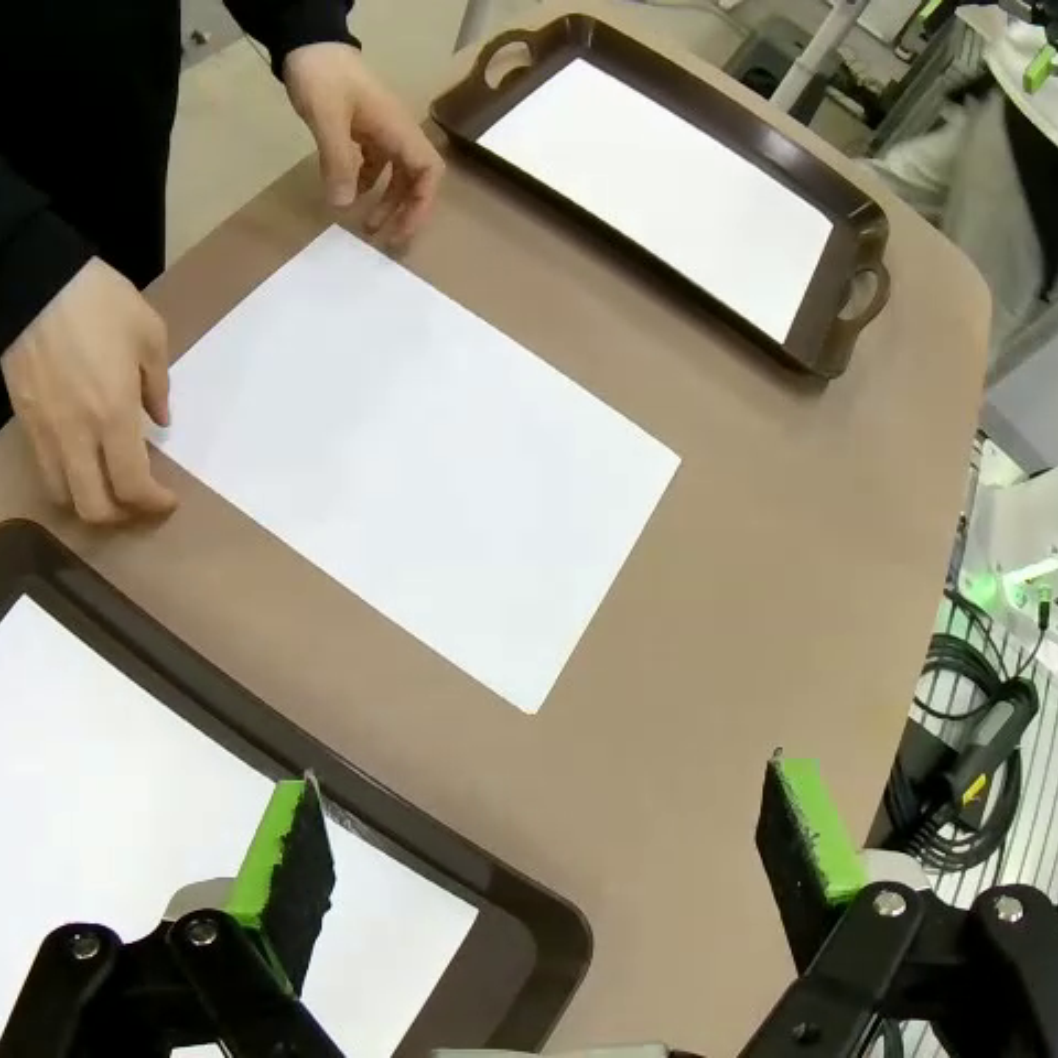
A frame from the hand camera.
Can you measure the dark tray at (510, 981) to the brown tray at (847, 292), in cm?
Just about 62.5 cm.
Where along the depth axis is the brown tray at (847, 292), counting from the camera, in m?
Maybe 0.658 m.
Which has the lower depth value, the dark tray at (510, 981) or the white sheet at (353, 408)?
Closer: the dark tray
